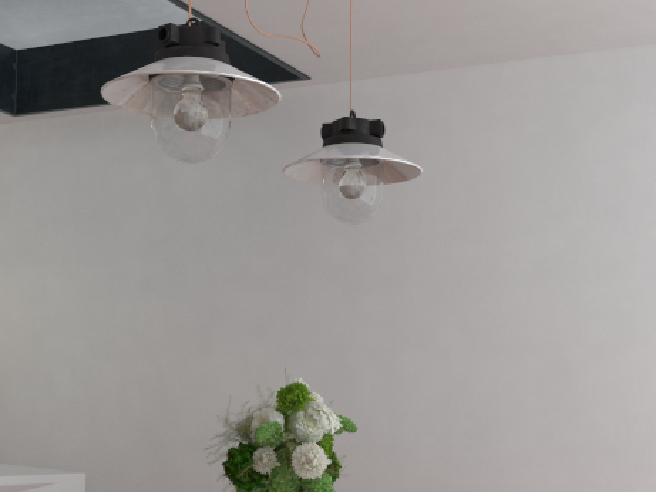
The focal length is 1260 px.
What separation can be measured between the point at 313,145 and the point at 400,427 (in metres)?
1.24

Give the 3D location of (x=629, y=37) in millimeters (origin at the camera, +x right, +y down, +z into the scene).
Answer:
(1102, -756, 4750)

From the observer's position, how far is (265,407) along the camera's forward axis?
9.72ft

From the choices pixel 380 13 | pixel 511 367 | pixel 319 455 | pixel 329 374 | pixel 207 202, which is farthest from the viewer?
pixel 207 202

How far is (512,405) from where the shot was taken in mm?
4840

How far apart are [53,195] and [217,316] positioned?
107cm

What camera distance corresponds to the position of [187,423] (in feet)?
17.8

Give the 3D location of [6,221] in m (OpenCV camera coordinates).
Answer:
(-1.53, -0.12, 6.00)

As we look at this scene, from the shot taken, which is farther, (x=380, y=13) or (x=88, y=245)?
(x=88, y=245)

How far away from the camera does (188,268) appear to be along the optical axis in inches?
218

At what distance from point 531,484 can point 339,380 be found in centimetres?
90

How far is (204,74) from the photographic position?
102 inches

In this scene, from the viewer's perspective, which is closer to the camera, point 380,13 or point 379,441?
point 380,13

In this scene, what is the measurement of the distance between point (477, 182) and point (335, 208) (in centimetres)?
179

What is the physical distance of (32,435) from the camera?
577cm

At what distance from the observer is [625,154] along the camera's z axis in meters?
4.80

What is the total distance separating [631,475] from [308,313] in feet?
4.82

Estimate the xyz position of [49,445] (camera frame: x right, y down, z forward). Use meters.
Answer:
(-1.29, 0.92, 5.72)

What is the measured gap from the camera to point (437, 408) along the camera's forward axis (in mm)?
4963

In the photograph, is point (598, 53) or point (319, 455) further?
point (598, 53)

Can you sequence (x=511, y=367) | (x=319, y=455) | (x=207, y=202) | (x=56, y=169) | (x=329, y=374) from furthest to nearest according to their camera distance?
1. (x=56, y=169)
2. (x=207, y=202)
3. (x=329, y=374)
4. (x=511, y=367)
5. (x=319, y=455)

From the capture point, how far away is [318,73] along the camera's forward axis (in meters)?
5.21

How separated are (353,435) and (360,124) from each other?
205cm
